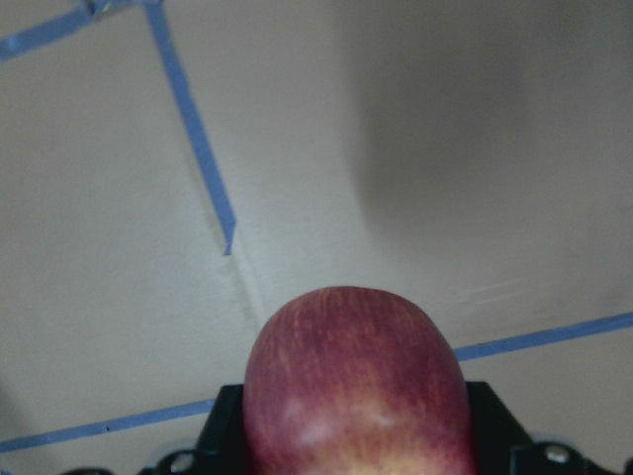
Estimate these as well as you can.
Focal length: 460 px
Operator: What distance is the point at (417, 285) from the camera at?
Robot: 26.7cm from the camera.
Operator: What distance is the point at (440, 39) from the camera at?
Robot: 22.0cm from the camera.
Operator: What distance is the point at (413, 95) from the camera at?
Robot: 23.0cm from the camera.
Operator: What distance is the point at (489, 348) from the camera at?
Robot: 27.8cm from the camera.
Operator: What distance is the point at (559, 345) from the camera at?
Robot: 27.3cm from the camera.
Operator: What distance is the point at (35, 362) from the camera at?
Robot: 31.0cm from the camera.
